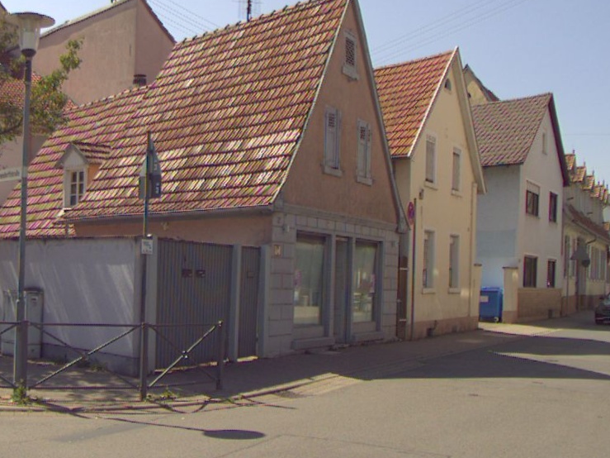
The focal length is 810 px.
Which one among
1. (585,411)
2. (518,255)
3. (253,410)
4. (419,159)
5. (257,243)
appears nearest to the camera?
(253,410)

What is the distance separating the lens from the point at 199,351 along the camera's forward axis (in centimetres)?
1343

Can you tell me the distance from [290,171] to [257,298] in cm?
265

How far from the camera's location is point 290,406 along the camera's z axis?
993cm

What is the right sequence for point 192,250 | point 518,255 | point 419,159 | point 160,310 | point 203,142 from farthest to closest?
point 518,255 > point 419,159 > point 203,142 > point 192,250 > point 160,310

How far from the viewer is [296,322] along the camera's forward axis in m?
17.0

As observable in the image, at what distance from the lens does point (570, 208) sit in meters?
45.8

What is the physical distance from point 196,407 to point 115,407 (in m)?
0.98

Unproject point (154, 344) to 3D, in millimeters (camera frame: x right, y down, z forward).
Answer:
(-2290, 1695, 12322)

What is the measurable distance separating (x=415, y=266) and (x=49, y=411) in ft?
51.7

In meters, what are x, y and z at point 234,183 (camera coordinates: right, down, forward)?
(-1.42, -0.87, 16.22)

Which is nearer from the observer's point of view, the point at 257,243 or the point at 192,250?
the point at 192,250

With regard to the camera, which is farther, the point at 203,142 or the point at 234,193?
the point at 203,142

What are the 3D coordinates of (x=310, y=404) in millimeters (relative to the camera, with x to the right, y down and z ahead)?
(54, 2054, 10064)

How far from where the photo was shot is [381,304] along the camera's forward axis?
68.8 ft

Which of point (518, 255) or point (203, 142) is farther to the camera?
point (518, 255)

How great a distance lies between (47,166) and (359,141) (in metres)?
9.72

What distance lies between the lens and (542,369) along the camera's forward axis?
15.3 meters

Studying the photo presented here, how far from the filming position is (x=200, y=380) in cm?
1136

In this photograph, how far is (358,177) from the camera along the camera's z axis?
19.6 meters

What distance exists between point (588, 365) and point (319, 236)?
5529 millimetres

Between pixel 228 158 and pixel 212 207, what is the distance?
128 cm

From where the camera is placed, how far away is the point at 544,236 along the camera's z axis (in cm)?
3911
